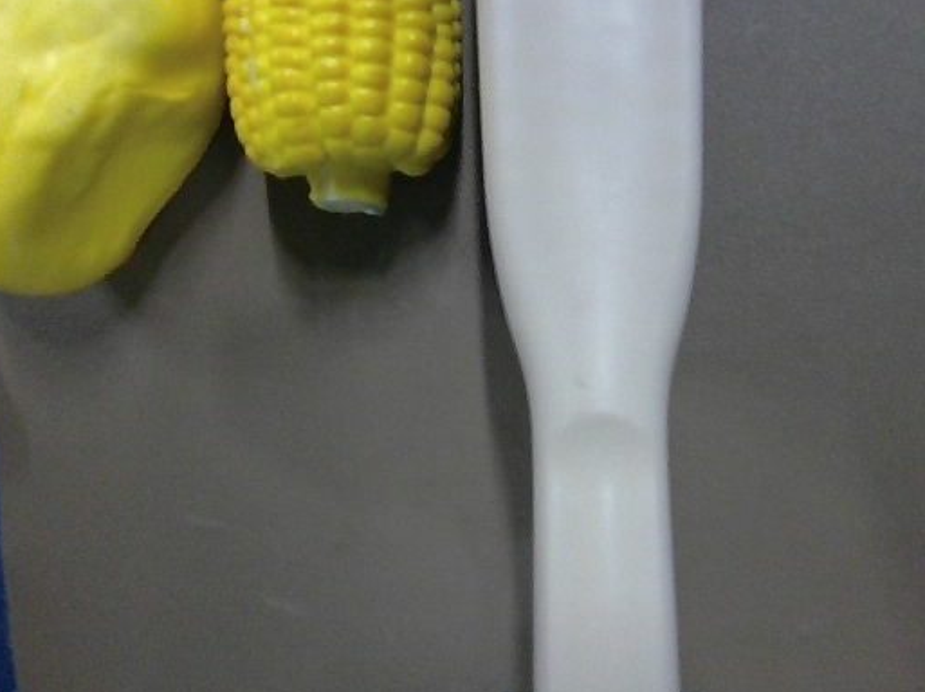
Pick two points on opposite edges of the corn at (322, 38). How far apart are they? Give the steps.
Real span: about 4.9 cm
Edge pixels: (226, 41), (460, 35)
Span in the image = sqrt((460 - 226)^2 + (41 - 35)^2) = 234 px
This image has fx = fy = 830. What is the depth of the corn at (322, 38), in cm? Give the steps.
Depth = focal length * real span / span in the image = 830 * 4.9 / 234 = 17.4 cm
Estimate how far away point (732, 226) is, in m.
0.200
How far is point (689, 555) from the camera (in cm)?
20.9
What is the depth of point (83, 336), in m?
0.234
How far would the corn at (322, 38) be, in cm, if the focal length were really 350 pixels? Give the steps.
Depth = focal length * real span / span in the image = 350 * 4.9 / 234 = 7.3 cm
